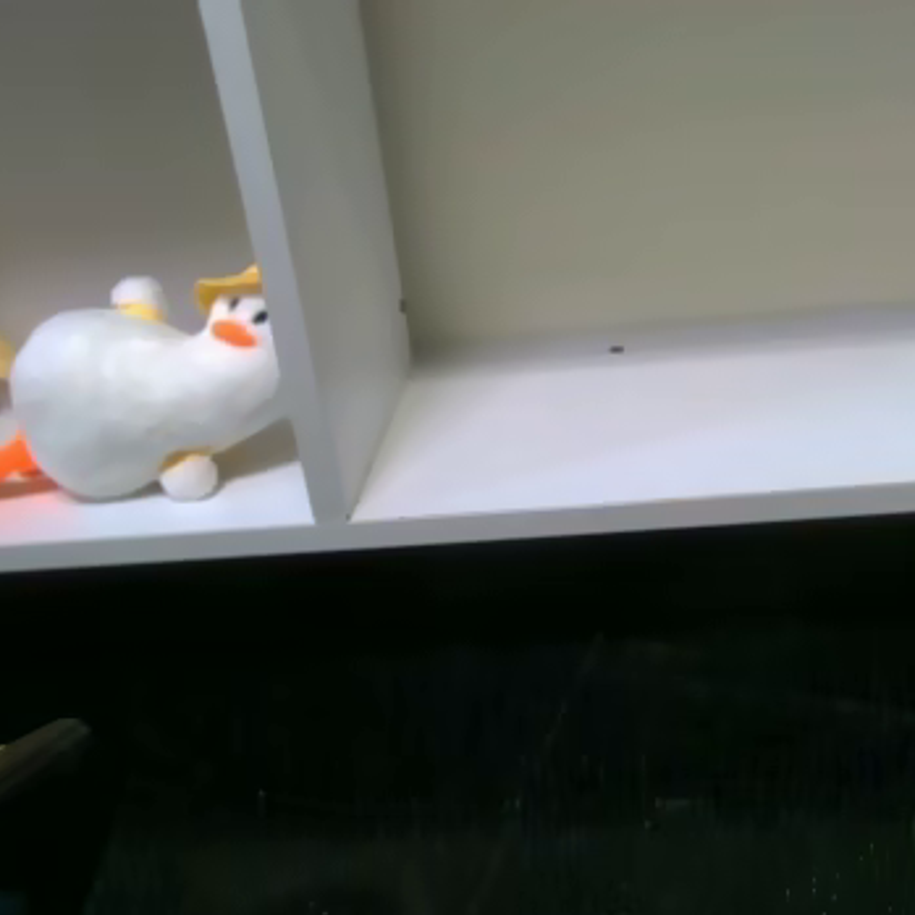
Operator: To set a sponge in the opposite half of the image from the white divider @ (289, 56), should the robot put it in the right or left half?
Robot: right
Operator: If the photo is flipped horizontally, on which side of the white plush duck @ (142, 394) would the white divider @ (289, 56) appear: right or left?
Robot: left
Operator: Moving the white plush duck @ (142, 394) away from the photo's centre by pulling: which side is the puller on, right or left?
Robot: left
